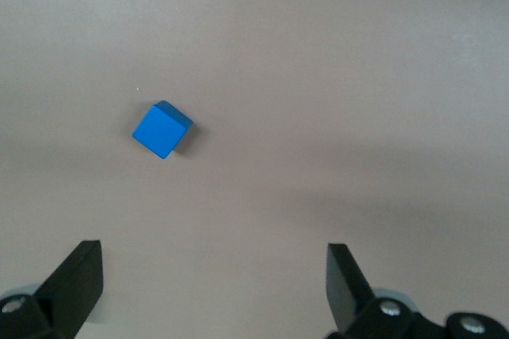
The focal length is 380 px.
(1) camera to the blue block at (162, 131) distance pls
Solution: 46 cm
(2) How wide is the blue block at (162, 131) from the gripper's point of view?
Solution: 5 cm
